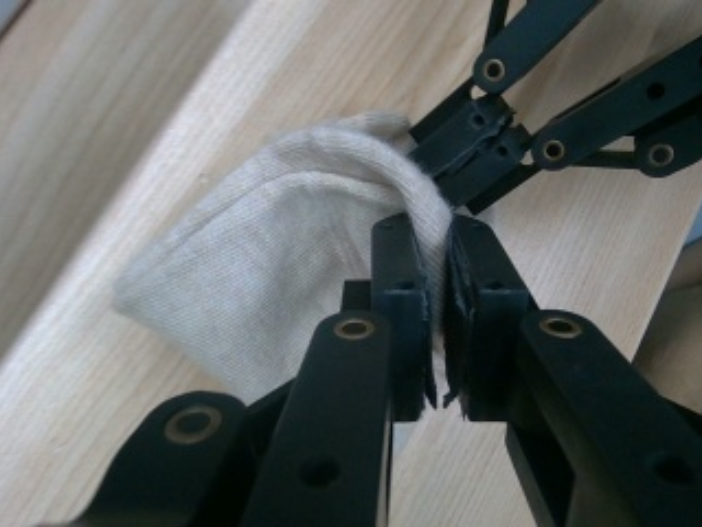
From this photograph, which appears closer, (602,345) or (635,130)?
(602,345)

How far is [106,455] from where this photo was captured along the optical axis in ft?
0.45

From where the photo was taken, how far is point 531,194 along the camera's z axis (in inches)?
6.42

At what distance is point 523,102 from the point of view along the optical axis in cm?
16.3

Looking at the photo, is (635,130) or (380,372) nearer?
(380,372)

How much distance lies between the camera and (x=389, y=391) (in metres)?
0.06

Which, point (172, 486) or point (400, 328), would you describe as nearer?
point (172, 486)

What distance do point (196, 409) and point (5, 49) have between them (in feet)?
0.41

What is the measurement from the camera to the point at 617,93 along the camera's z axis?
98 millimetres

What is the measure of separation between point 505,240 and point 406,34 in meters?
0.08

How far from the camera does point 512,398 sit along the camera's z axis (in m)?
0.08

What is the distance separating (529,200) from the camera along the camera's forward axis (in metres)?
0.16

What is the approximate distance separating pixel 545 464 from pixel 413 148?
0.249 ft

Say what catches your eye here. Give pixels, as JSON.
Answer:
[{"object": "beige sock", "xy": [257, 273]}]

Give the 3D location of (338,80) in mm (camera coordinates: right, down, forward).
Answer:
(-4, -58, 152)

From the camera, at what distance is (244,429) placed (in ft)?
0.20

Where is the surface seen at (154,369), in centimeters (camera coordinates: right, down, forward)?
(-5.5, 3.0, 13.9)

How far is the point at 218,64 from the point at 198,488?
0.417 feet
